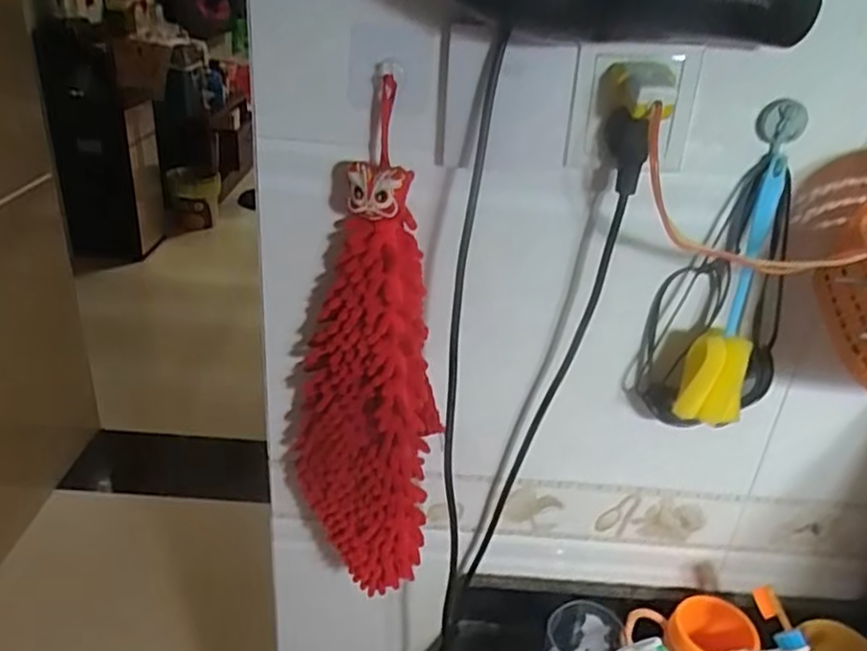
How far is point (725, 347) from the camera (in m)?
0.499
